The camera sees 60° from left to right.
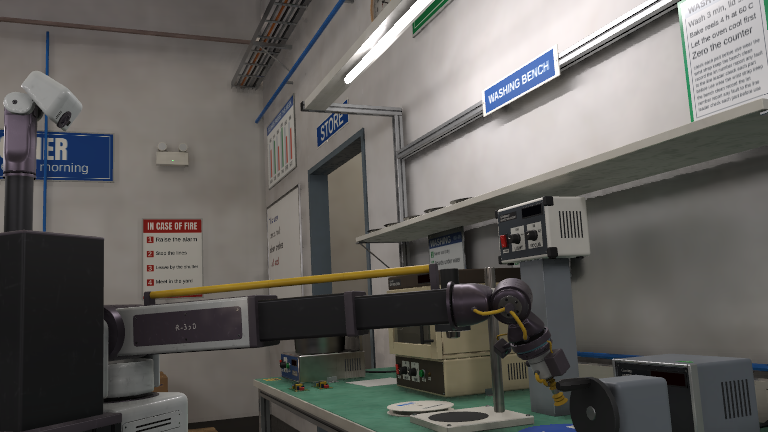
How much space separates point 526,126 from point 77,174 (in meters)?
4.677

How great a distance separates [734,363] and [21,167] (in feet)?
4.695

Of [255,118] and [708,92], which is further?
[255,118]

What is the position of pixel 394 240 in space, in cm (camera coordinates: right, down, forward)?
(4.9, 11.4, 310.7)

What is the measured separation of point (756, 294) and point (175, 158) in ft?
17.569

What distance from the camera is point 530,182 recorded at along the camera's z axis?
1787 mm

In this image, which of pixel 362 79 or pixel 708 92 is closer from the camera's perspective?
pixel 708 92

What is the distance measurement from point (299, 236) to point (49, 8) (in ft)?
10.280

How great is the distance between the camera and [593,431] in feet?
3.282

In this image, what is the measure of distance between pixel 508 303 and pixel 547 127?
4.051ft

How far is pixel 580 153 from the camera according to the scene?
2.046m

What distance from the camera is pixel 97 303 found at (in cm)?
116.9

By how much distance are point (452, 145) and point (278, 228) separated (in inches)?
127.72

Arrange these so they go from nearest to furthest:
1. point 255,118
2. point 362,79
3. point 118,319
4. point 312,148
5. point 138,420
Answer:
point 138,420 → point 118,319 → point 362,79 → point 312,148 → point 255,118

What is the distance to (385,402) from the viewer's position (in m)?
1.968

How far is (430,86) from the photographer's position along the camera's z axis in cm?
302.8

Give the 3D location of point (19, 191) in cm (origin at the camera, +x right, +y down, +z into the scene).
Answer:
(-73.8, -5.0, 135.6)

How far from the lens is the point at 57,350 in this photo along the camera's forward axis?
1085mm

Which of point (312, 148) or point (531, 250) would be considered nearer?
point (531, 250)

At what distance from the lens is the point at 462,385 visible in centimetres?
198.1

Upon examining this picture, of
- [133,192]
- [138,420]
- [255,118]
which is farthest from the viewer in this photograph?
[255,118]

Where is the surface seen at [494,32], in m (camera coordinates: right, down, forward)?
(0.415, -0.689, 2.515)

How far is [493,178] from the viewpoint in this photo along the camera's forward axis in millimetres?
2519
